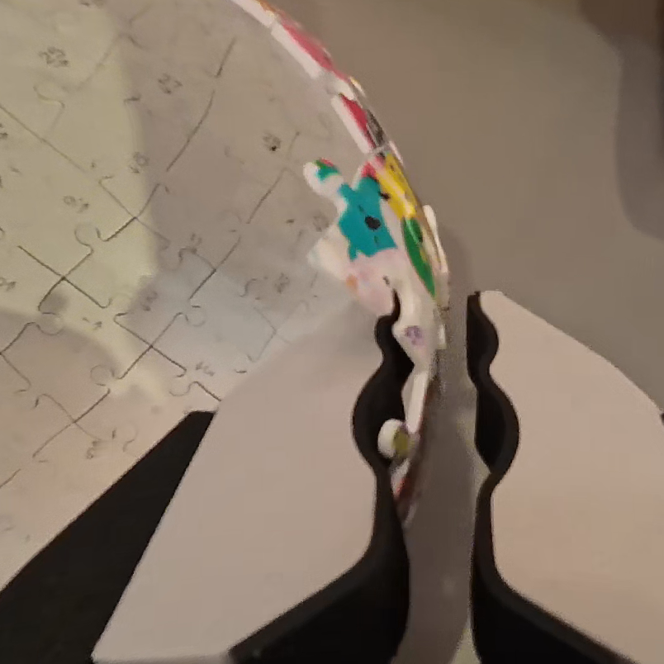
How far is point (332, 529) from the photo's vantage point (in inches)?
3.00

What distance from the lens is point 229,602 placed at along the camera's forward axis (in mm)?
70

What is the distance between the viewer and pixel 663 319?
20.8cm

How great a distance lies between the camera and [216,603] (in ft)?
0.229

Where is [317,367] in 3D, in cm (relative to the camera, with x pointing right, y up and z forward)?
(-0.1, -0.6, 10.3)

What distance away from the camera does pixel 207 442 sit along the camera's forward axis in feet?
0.299

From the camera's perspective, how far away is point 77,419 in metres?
0.177

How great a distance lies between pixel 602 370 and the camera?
9.6cm

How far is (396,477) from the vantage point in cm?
10.4

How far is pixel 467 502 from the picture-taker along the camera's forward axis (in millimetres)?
204
